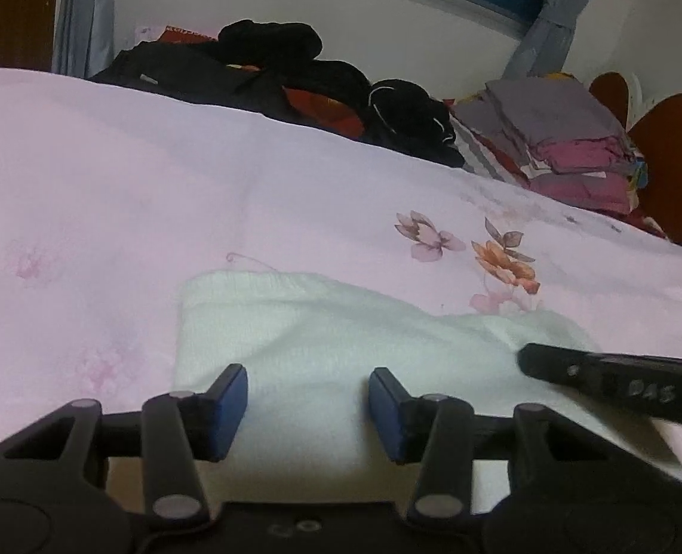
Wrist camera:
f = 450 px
I need to know which of point 281,89 and point 138,187 is farther from the camera. Tell me briefly.
Comparing point 138,187 and point 281,89, the more distant object is point 281,89.
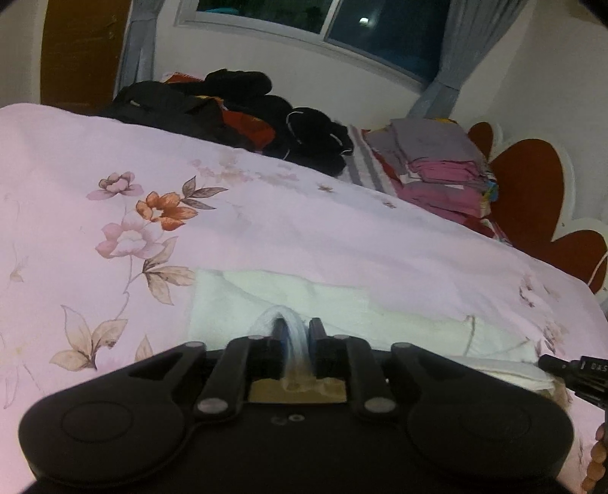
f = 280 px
I need to know which of point 501,308 and point 405,27 is farther from the camera. Tell me briefly.
Comparing point 405,27 and point 501,308, the more distant object is point 405,27.
